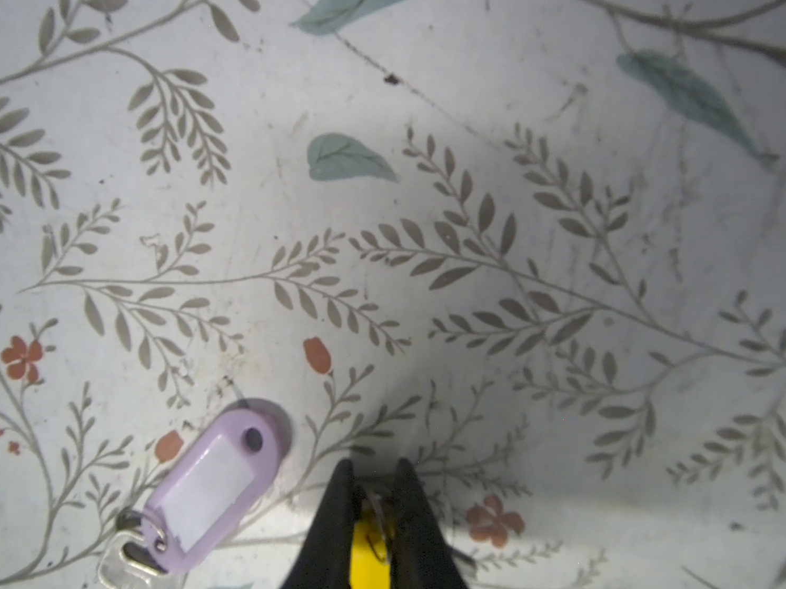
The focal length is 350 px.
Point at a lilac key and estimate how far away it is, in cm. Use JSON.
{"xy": [222, 475], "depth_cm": 9.5}
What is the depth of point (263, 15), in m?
0.088
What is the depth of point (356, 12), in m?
0.086
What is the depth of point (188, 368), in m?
0.098
